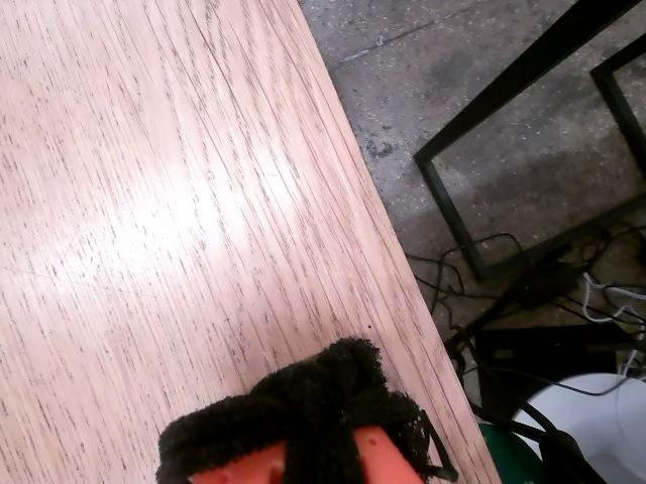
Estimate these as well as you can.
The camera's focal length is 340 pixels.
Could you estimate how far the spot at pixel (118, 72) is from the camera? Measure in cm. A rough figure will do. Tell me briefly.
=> Roughly 8 centimetres.
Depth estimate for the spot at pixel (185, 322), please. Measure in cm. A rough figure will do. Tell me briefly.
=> Roughly 9 centimetres from the viewpoint.
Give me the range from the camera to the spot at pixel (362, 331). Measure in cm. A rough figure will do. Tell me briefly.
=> Looks like 9 centimetres.
